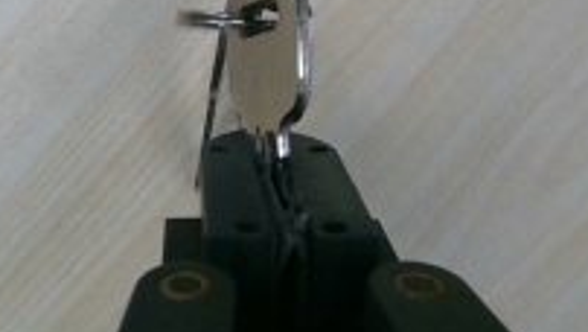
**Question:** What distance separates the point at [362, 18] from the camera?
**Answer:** 159 mm

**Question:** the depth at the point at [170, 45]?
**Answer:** 150 mm

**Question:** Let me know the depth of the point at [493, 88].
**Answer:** 168 mm

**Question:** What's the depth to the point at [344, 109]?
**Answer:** 160 mm

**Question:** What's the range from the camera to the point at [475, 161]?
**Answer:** 169 mm

